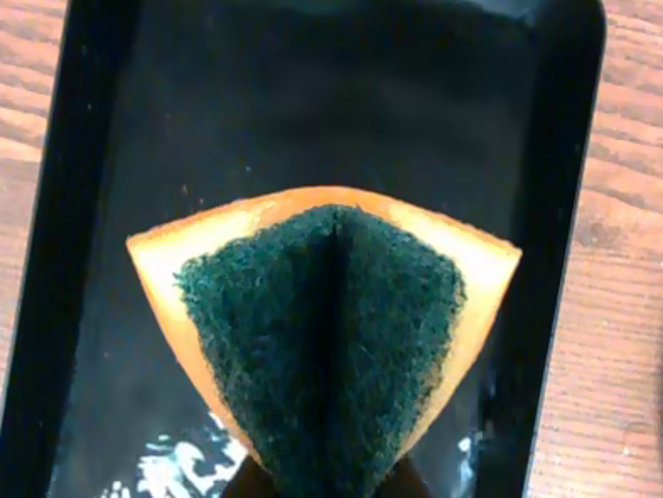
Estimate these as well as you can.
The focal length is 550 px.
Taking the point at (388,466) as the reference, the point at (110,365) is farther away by 0.158 m.
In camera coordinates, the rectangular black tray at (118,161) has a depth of 0.227 m.
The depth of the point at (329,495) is 0.068 m.
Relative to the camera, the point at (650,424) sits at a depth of 0.234 m.
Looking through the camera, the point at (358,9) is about 0.228 m away.
